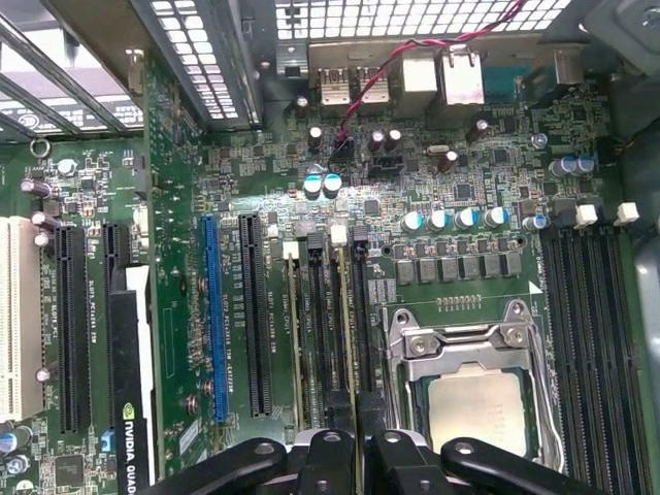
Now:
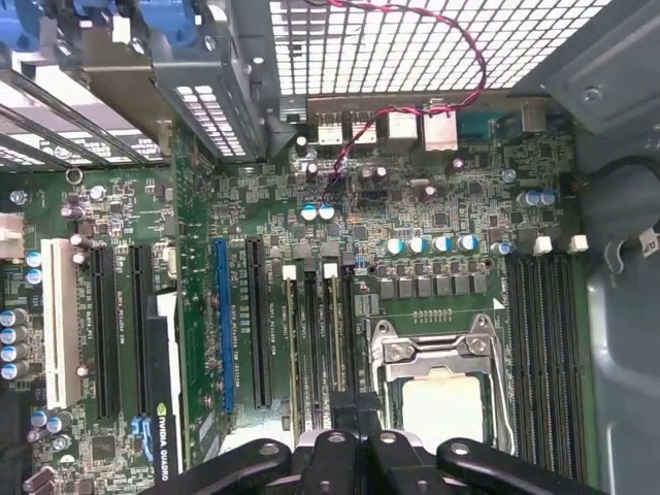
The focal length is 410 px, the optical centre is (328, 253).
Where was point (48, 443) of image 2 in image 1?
[2, 466]
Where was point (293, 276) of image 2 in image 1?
[295, 255]
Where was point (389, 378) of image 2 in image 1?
[411, 378]
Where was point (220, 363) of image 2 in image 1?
[208, 361]
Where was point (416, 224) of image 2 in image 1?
[435, 197]
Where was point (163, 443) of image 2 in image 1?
[130, 457]
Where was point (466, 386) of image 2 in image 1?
[503, 384]
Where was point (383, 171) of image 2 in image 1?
[396, 135]
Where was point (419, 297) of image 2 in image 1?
[443, 281]
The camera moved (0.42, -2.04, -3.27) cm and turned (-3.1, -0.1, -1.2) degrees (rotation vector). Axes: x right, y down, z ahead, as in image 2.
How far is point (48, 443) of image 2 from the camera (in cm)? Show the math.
Same point in image 1: (2, 466)
Lens distortion: small
With the camera's turn undone = (2, 466) rotated by (3.1, 0.1, 1.2) degrees = (7, 432)
Shift in x = 7 - 48 = -41 px
Pixels from centre = 7 - 328 = -321 px
Depth = (focal length * move right - pixels from centre * move ahead) / shift = (410 * 0.42 - (-321) * (-3.27)) / (-41) = (172.2 - 1049.67) / (-41) = -877.47 / (-41) = 21.4 cm
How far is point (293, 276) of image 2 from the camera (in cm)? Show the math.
Same point in image 1: (295, 255)
Lens distortion: small
With the camera's turn undone = (295, 255) rotated by (3.1, 0.1, 1.2) degrees = (296, 232)
Shift in y = 232 - 276 = -44 px
Pixels from centre = 232 - 253 = -21 px
Depth = (focal length * move down - pixels from centre * move ahead) / shift = (410 * (-2.04) - (-21) * (-3.27)) / (-44) = (-836.4 - 68.67) / (-44) = -905.07 / (-44) = 20.6 cm
